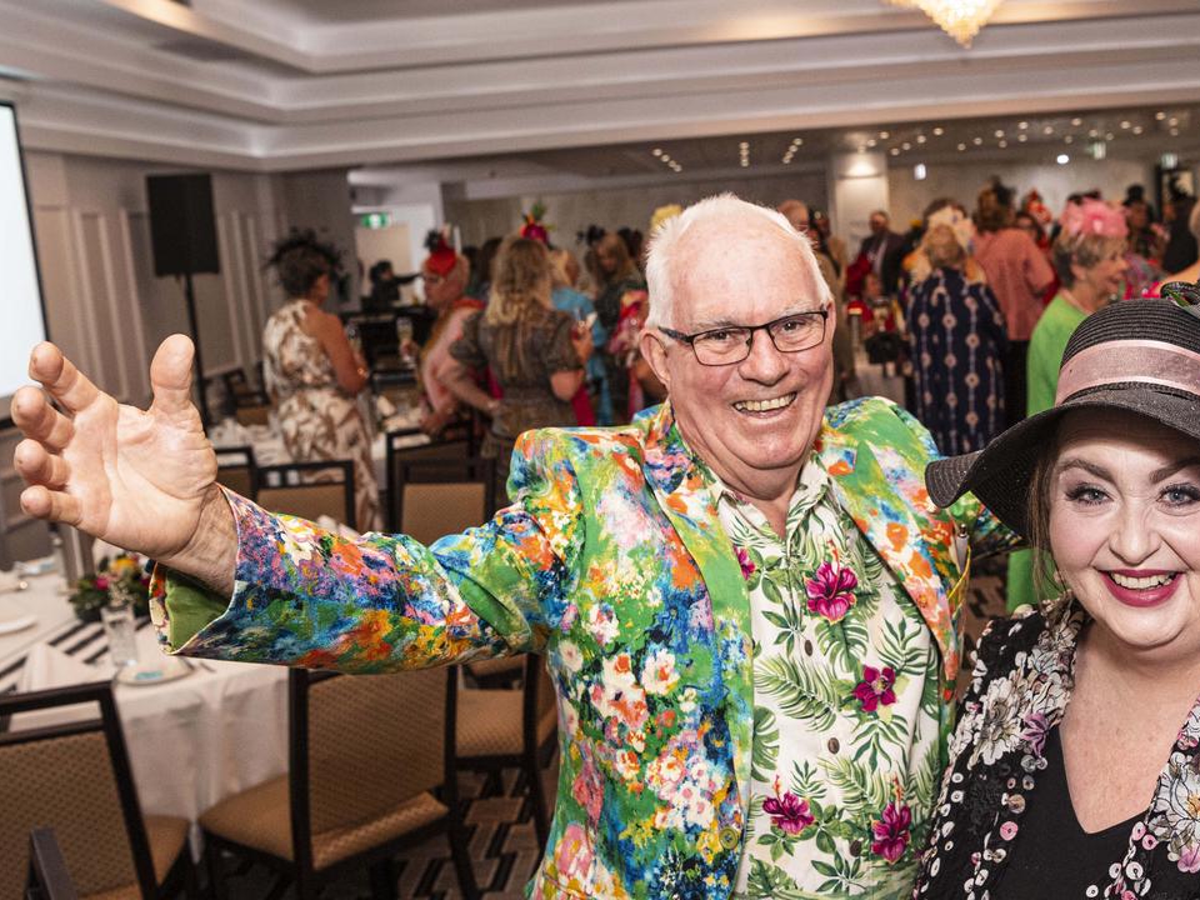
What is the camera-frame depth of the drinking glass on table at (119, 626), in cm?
311.7
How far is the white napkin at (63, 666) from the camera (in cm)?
316.0
